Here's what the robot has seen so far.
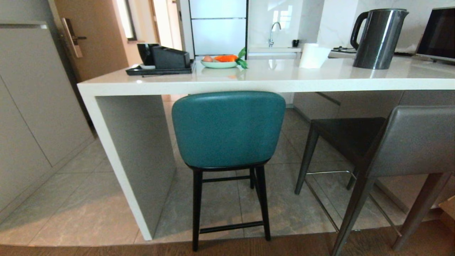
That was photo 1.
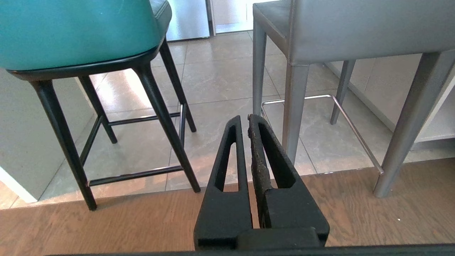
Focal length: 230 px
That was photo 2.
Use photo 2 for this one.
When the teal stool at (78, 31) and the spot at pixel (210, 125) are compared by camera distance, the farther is the spot at pixel (210, 125).
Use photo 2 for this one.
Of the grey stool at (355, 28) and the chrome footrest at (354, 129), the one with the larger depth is the chrome footrest.
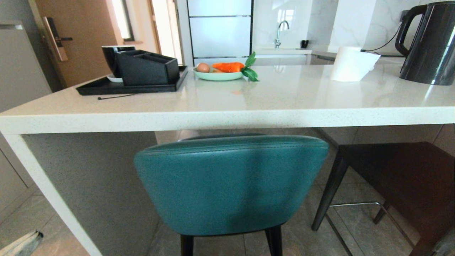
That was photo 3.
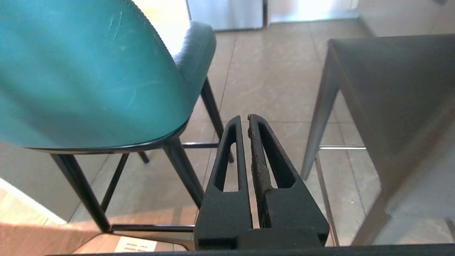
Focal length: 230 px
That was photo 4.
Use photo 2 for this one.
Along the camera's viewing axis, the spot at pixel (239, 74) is 1620 mm out.
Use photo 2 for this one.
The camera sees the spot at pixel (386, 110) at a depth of 992 mm.
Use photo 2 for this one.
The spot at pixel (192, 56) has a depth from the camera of 1919 mm.
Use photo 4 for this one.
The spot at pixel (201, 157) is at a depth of 1062 mm.
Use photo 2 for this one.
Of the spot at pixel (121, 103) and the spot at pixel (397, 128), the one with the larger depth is the spot at pixel (121, 103).
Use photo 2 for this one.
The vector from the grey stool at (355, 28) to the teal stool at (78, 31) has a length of 556 mm.
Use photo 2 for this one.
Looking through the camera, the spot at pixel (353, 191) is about 843 mm away.
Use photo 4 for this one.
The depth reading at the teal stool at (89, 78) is 263 mm.
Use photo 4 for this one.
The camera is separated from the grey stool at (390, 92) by 373 mm.
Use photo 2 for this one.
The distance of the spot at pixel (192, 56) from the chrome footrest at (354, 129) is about 1440 mm.
